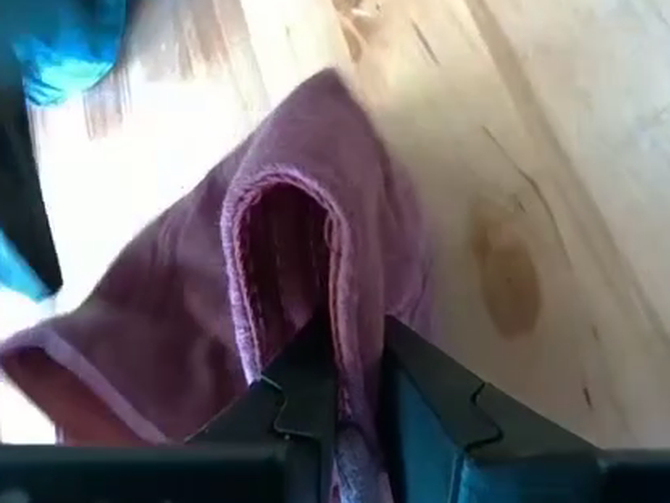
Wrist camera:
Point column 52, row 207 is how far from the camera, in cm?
40 cm
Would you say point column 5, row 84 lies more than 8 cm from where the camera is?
yes
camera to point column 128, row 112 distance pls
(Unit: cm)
32 cm
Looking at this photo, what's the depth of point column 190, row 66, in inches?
11 in
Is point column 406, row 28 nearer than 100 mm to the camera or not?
no
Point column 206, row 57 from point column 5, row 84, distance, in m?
0.12 m
